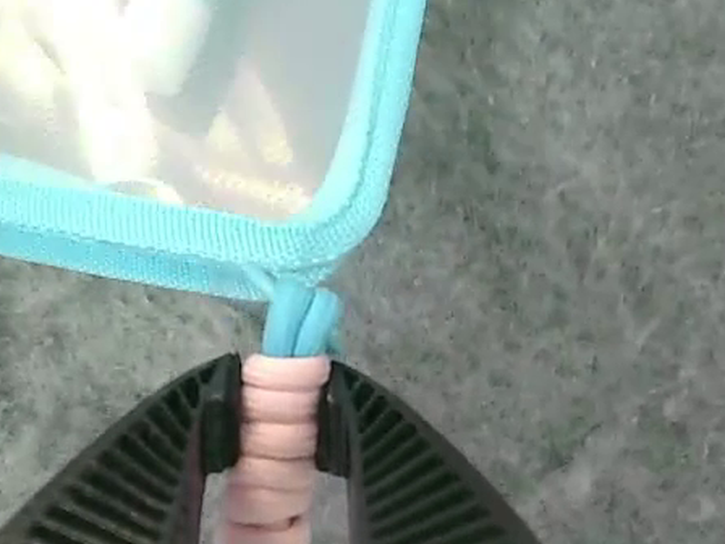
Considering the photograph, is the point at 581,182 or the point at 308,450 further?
the point at 581,182

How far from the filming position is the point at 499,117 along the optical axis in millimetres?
257

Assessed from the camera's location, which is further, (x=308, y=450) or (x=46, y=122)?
(x=46, y=122)

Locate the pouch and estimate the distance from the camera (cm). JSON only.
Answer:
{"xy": [144, 55], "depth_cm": 20.8}

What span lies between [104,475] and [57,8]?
167mm

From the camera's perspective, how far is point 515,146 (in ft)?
0.848

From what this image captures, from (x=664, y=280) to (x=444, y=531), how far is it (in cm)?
20.3

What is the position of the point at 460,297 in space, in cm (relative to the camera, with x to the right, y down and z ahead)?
(3.4, 0.9, 25.8)

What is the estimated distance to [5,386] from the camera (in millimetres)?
237

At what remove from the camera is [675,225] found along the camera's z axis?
0.879ft

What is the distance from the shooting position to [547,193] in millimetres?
261

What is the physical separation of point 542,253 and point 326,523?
0.398ft

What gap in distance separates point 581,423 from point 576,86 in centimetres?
11.9

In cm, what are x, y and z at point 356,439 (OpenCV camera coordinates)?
(-0.1, 2.6, 11.1)

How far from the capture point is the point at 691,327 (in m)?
0.270

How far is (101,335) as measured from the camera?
241 mm

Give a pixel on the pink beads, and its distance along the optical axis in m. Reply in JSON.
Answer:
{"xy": [269, 452], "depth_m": 0.126}

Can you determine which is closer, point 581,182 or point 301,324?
point 301,324

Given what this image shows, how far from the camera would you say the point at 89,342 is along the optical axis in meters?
0.240
